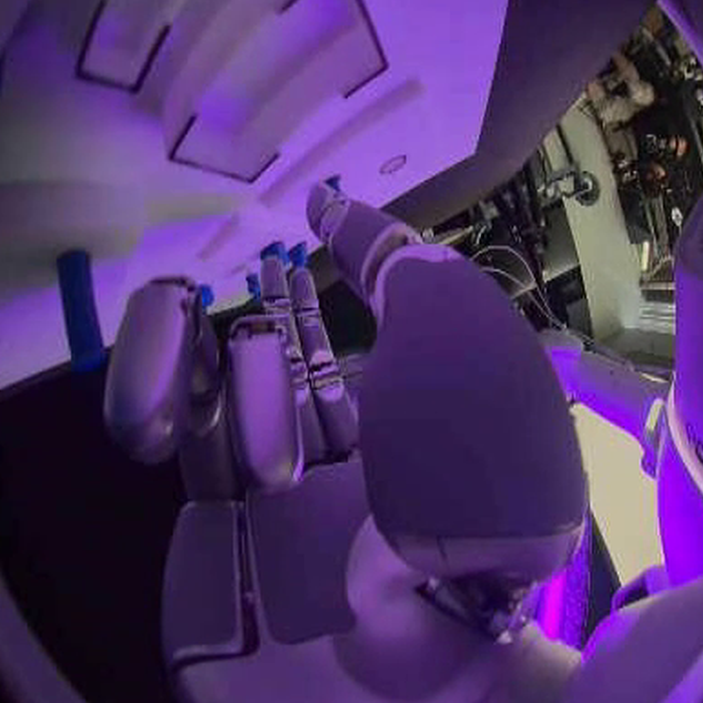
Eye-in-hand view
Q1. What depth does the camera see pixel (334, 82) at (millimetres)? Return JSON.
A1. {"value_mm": 61}

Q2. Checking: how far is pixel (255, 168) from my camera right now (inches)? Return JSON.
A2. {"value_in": 3.3}

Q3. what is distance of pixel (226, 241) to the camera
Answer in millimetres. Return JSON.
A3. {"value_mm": 166}

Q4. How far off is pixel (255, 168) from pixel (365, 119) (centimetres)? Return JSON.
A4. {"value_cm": 6.5}

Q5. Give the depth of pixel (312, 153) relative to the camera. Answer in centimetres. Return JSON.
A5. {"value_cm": 11.9}

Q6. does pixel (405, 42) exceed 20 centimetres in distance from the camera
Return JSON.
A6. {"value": false}

